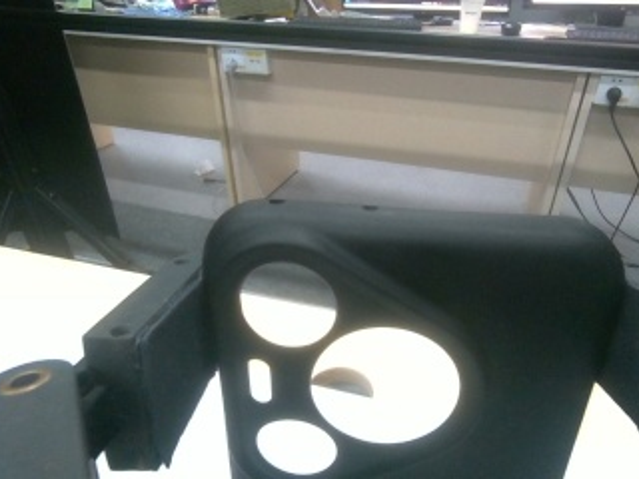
> Which is nearer in depth, point <174, 50> or point <286, 162>? Answer in a sentence.
Between point <174, 50> and point <286, 162>, the one that comes first in depth is point <174, 50>.
> point <566, 318> vs point <244, 174>, which is further away
Answer in a sentence.
Checking point <566, 318> against point <244, 174>, the farther from the camera turns out to be point <244, 174>.
> Which is nearer to the camera, would you say: point <438, 460> or point <304, 124>? Answer in a sentence.
Comparing how far point <438, 460> and point <304, 124> are from the camera, the nearer is point <438, 460>.
